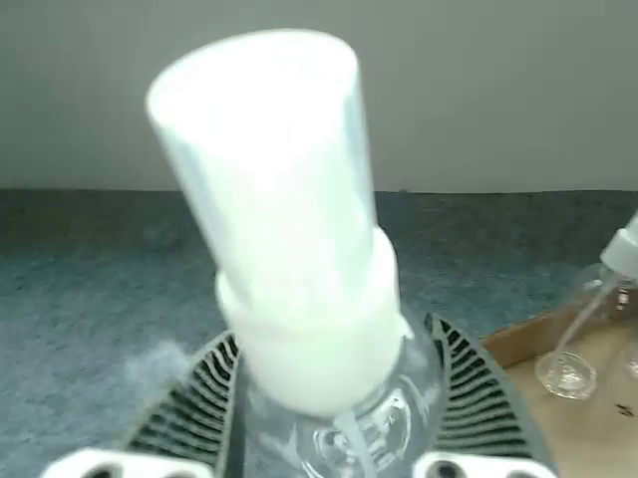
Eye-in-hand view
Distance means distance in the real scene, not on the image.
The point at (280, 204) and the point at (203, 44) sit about 39.6 centimetres from each other.
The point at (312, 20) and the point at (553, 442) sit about 36.1 centimetres from each other.
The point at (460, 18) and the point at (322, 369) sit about 35.9 centimetres from each other.
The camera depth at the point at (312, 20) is 38.4 centimetres.
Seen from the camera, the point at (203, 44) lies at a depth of 41.1 centimetres.
